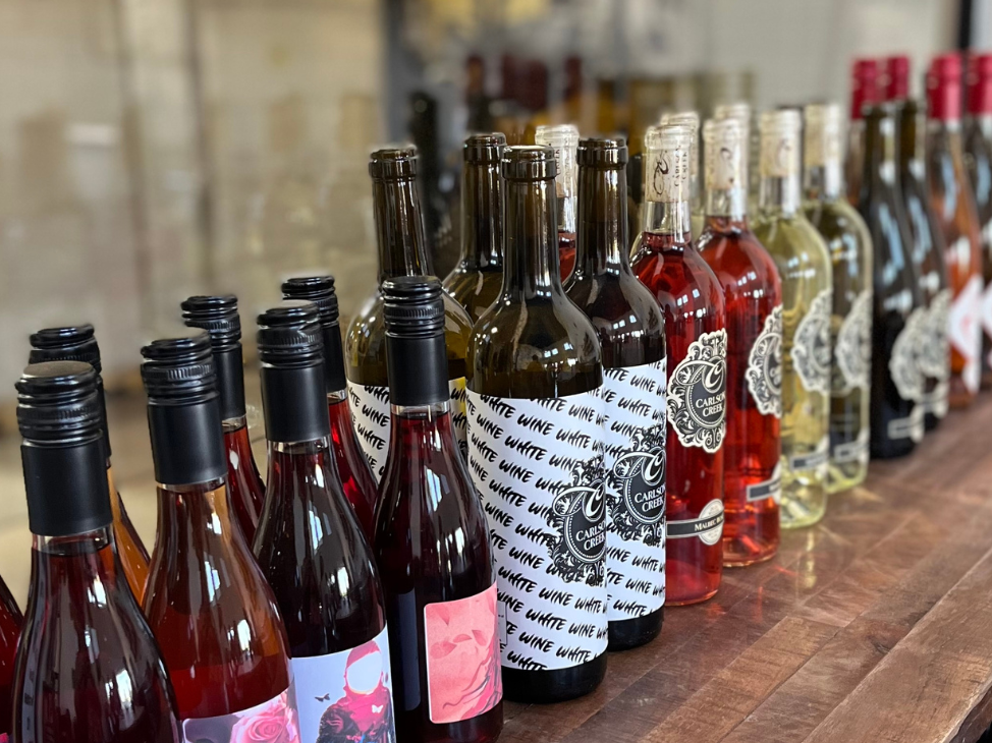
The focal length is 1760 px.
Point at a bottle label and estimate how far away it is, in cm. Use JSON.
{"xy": [543, 524], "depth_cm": 97.1}
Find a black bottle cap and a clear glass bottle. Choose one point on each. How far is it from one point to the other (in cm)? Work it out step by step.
Black bottle cap: at (63, 448), depth ≈ 73.4 cm
Clear glass bottle: at (685, 365), depth ≈ 109.9 cm
Gap across the image ≈ 29.3 cm
Depth gap = 109.9 − 73.4 = 36.5 cm
Distance = √(gap across the image² + depth gap²) = √(29.3² + 36.5²) = 46.8 cm
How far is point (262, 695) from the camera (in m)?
0.83
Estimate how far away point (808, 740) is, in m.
0.97
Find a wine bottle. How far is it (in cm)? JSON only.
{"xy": [220, 639], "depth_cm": 82.6}
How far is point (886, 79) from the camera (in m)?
1.50
